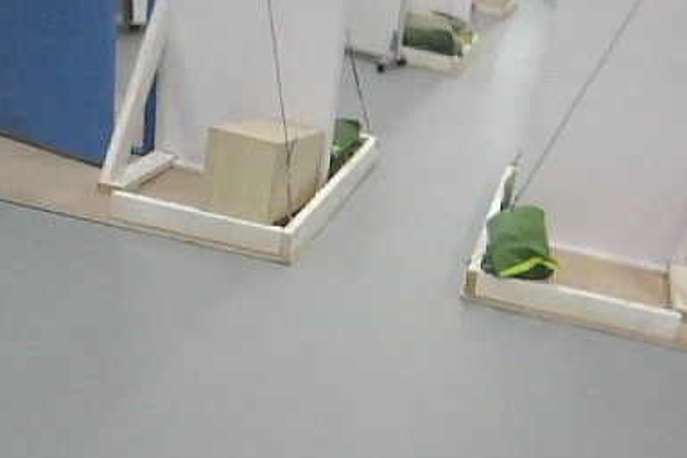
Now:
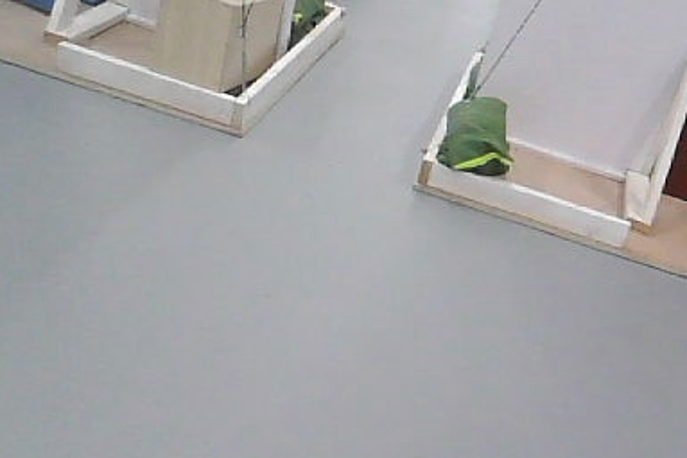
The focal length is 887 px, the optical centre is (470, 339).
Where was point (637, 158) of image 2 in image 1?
[679, 252]
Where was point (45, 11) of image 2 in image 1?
[98, 164]
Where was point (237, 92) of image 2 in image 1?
[284, 223]
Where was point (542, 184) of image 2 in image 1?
[587, 283]
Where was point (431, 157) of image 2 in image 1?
[475, 267]
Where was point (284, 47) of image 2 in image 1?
[324, 177]
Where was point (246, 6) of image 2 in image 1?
[289, 143]
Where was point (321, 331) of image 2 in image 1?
[384, 448]
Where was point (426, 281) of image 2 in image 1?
[482, 389]
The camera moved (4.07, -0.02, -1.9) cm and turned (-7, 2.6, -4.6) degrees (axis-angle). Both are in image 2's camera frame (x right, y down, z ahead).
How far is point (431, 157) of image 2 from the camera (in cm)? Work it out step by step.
In image 1: (475, 267)
Lens distortion: small
Corrected for the turn = (475, 267) rotated by (7, -2.6, 4.6) degrees = (445, 155)
Disparity in x = 445 − 431 = 14 px
Pixels from centre = 445 − 470 = -25 px
Depth = (focal length × move right − pixels from centre × move ahead) / disparity = (887 × 4.07 − (-25) × (-1.9)) / 14 = (3610.09 − 47.5) / 14 = 3562.59 / 14 = 254.5 cm
